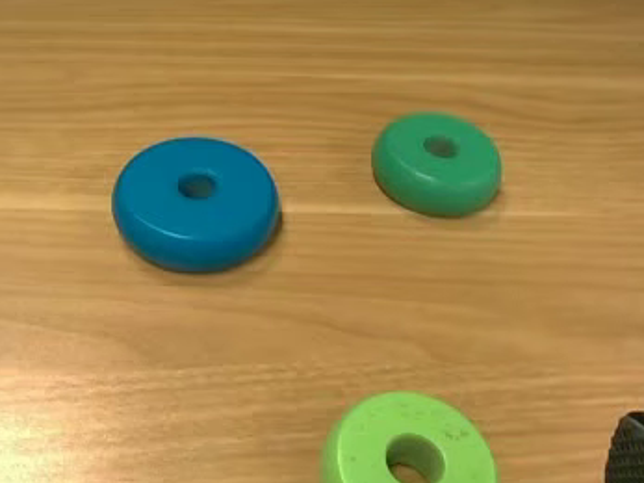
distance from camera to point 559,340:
28.4cm.
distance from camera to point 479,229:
32.2cm.
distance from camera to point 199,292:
27.5cm.
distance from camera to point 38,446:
22.1cm.
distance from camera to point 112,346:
25.2cm.
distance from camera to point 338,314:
27.7cm.
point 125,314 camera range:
26.2cm.
